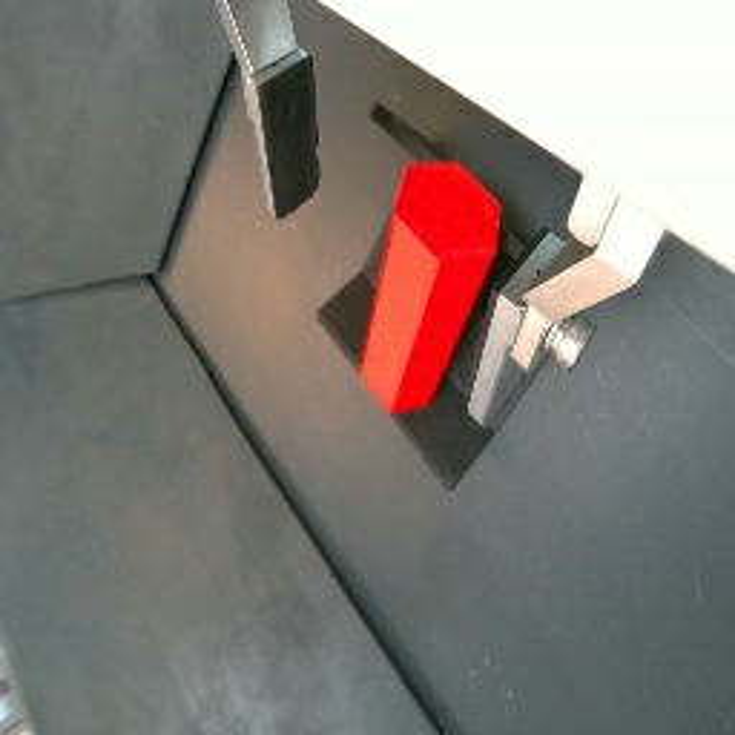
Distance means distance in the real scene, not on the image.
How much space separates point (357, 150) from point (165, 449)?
23.6 centimetres

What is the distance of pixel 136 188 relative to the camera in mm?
381

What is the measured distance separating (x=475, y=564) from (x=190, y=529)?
21.4cm

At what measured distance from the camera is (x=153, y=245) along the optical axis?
0.404 m

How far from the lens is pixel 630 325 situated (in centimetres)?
23.8

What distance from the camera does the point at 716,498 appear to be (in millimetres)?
226

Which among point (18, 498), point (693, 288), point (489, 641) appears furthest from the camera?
point (18, 498)

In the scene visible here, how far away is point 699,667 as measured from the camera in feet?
0.775

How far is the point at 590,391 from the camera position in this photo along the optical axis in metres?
0.250

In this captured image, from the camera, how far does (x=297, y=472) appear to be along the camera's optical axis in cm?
36.1

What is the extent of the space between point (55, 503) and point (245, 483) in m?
0.150

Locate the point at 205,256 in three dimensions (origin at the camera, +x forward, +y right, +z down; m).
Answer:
(0.390, -0.135, -0.072)

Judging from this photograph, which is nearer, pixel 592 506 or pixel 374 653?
pixel 592 506

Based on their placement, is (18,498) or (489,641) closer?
(489,641)

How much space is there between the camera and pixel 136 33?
333mm

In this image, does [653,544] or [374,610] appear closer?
[653,544]

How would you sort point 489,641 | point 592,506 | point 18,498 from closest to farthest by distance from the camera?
1. point 592,506
2. point 489,641
3. point 18,498

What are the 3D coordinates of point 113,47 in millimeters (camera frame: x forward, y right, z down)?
(336, -186, -182)

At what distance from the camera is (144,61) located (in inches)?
13.45

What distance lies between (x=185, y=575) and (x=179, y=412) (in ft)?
0.335

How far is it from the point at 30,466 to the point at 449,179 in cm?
36.9

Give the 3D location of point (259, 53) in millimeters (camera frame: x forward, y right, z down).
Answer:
(134, -30, -71)

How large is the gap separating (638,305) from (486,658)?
0.191 m
